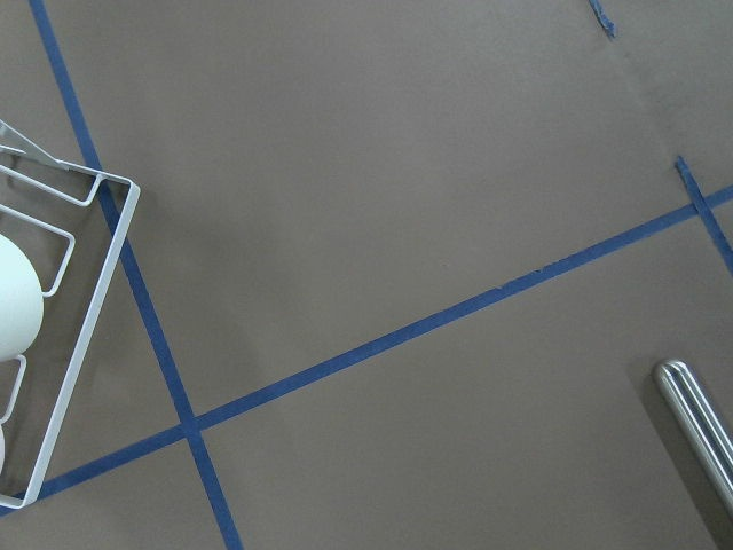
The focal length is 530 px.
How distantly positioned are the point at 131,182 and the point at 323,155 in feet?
0.45

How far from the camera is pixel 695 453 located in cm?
36.1

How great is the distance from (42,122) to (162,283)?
0.504ft

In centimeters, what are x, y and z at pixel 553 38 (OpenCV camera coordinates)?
(14.5, -18.7, 41.5)

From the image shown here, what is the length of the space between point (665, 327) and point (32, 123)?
1.590ft

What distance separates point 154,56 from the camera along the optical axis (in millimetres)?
403

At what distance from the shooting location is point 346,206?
38.8 cm

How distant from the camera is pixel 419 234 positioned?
0.39 meters

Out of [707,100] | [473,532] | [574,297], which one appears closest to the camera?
[473,532]

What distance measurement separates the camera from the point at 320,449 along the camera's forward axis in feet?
1.18

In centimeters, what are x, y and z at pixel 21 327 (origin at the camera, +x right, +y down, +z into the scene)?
(-18.0, 2.5, 27.6)

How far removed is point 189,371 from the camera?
36.7 cm

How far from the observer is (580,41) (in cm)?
41.5

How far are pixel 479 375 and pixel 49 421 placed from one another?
294 millimetres

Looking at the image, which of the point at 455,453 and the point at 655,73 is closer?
the point at 455,453

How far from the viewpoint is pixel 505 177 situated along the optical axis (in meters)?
0.40

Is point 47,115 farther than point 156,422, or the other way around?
point 47,115

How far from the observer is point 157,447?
35.8 centimetres

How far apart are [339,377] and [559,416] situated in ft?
0.51

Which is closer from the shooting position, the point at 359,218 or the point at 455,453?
the point at 455,453

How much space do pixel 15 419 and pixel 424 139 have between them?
34.7 cm

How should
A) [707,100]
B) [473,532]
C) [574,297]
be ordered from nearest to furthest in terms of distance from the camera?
[473,532] < [574,297] < [707,100]

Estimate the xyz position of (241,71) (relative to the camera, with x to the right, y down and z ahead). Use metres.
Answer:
(-0.095, -0.156, 0.403)
